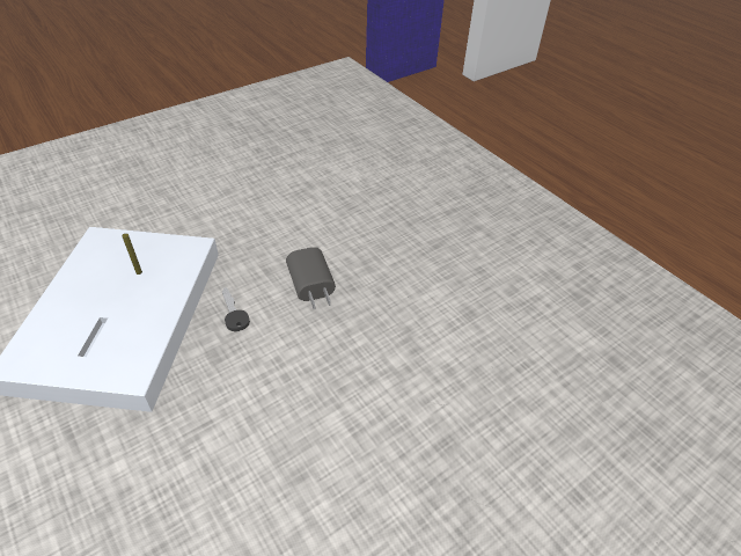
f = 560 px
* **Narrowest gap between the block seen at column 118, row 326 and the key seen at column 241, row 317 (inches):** 0.7
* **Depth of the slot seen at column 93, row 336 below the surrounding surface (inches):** 0.3
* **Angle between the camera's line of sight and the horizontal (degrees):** 46
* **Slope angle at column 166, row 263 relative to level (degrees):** 0
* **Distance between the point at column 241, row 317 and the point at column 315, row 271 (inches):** 2.7
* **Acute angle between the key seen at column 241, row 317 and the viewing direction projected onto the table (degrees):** 26
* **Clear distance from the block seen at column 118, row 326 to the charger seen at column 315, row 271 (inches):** 2.5
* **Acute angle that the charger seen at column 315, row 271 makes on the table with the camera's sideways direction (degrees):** 71
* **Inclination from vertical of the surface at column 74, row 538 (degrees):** 90
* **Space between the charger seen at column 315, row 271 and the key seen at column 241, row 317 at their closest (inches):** 1.6
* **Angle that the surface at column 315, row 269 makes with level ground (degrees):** 2
